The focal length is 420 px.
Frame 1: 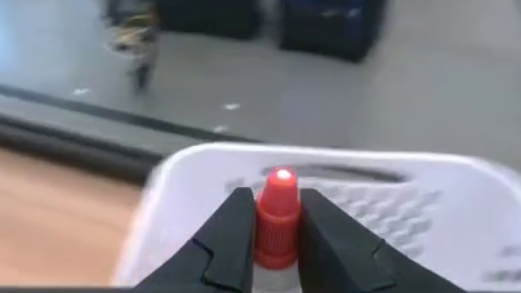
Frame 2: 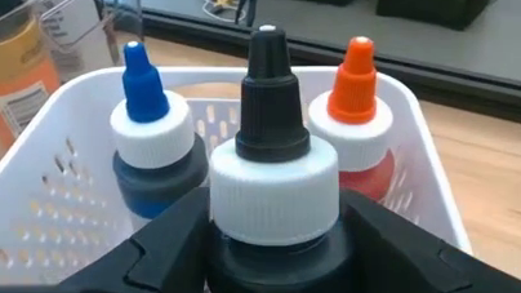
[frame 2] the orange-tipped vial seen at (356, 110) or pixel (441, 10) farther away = pixel (441, 10)
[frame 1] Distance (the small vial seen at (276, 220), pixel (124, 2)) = 2.67 m
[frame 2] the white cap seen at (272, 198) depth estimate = 0.08 m
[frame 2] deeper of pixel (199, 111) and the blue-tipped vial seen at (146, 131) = pixel (199, 111)
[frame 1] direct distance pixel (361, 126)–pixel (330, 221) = 1.73 m
